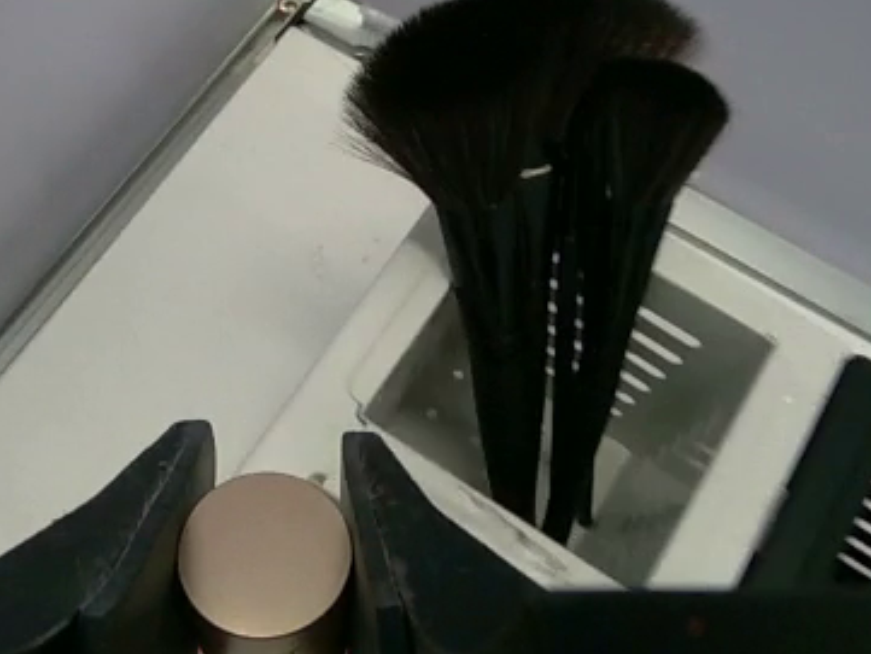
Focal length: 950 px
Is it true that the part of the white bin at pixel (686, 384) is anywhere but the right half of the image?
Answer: no
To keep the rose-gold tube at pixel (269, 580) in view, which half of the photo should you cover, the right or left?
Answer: right
